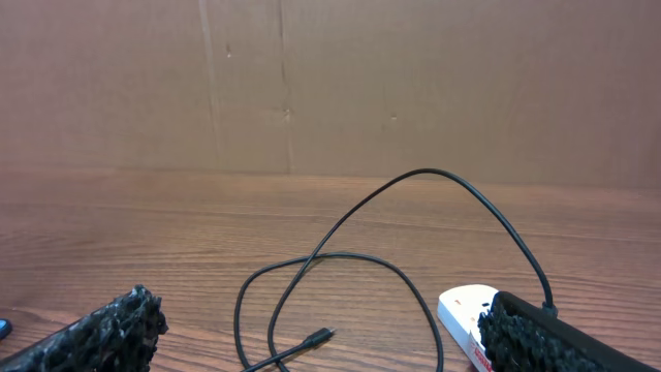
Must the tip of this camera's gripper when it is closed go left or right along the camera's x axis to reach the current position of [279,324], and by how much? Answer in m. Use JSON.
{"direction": "left", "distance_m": 0.046}

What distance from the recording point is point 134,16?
58.6 cm

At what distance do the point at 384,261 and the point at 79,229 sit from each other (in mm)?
441

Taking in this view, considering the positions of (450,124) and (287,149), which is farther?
(287,149)

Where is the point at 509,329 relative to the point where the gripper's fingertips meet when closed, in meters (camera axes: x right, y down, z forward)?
(0.046, 0.002, -0.011)

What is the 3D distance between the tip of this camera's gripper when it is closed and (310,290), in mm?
281

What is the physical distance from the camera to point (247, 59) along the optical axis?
1.915 ft

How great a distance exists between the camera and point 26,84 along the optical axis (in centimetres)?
67.3

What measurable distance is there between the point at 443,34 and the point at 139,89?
0.556 meters

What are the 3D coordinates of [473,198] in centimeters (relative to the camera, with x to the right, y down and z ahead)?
(23.8, 2.3, 54.5)

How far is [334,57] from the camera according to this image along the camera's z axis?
0.559 m

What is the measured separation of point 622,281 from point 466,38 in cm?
38.0

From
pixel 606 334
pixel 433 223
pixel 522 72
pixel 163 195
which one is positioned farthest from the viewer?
pixel 163 195

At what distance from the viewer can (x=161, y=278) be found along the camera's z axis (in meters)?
0.386

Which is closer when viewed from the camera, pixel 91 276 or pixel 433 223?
pixel 91 276

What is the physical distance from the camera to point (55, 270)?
0.403 m

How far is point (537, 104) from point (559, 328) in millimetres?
569

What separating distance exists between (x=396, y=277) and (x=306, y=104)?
0.350 metres

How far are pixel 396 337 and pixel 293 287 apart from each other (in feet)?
0.394

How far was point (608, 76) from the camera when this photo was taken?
50.3 centimetres

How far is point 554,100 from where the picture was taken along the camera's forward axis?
1.735 ft

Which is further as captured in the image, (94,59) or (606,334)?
(94,59)

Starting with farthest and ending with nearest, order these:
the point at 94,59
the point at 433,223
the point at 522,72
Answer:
the point at 94,59, the point at 522,72, the point at 433,223

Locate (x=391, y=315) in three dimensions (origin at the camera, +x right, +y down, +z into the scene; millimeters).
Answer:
(63, 129, 329)

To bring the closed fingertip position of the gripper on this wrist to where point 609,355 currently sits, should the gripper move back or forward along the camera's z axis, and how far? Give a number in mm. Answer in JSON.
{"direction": "back", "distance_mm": 34}

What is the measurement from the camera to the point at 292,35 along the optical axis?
55.6cm

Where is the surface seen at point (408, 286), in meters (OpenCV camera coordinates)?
(0.088, 0.111, 0.365)
